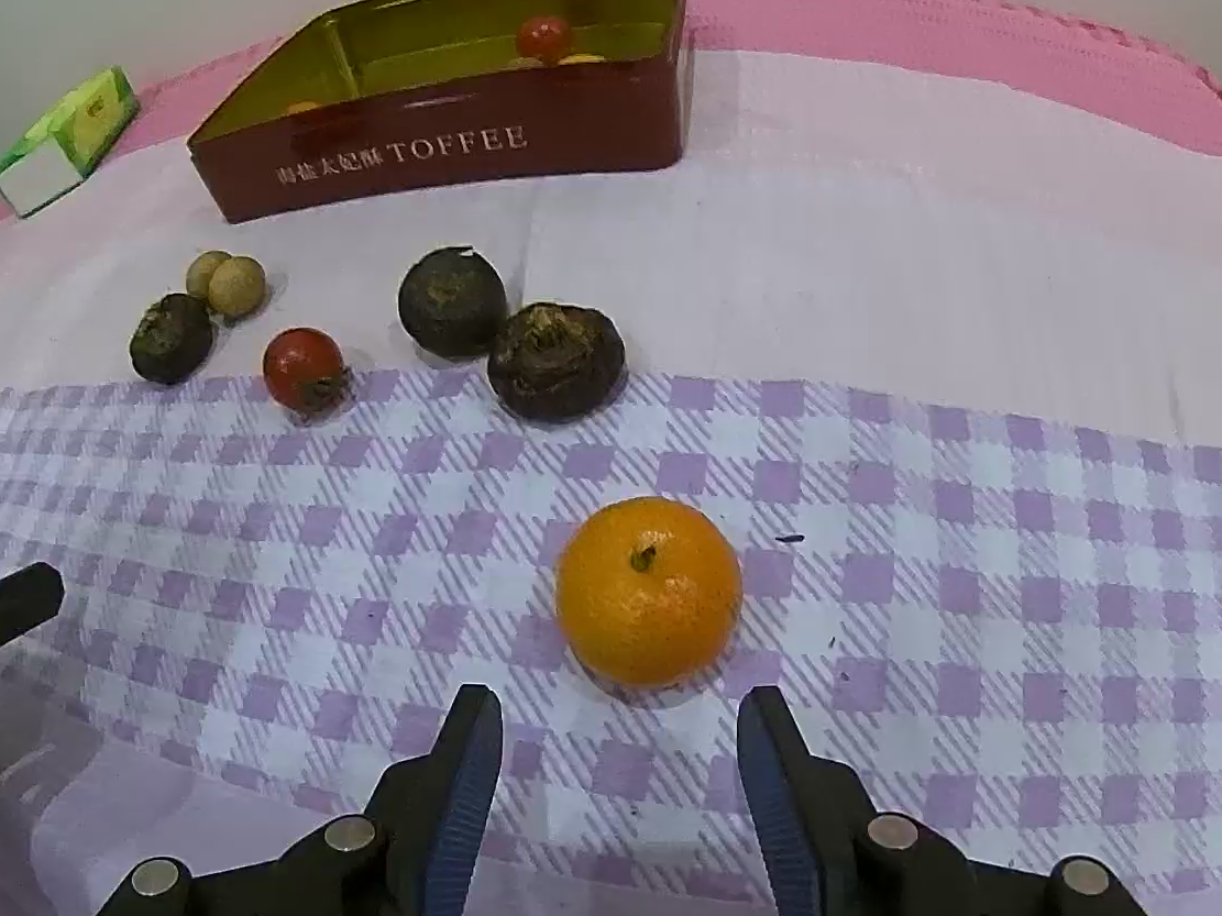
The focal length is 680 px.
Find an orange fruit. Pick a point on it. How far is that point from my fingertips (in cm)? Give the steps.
Where the fingertips would meet: pixel (623, 718), depth ≈ 12.9 cm
Orange fruit: pixel (649, 584), depth ≈ 13.6 cm
Ahead = object depth - fingertip depth = 13.6 - 12.9 = 0.7 cm
Right of the fingertips ≈ 0.5 cm
Down from the fingertips ≈ -2.6 cm
Straight-line distance = sqrt(ahead^2 + right^2 + down^2) = sqrt(0.7^2 + 0.5^2 + (-2.6)^2) = 2.7 cm
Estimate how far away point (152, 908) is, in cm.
5.7
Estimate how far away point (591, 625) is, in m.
0.14
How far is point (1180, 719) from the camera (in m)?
0.13
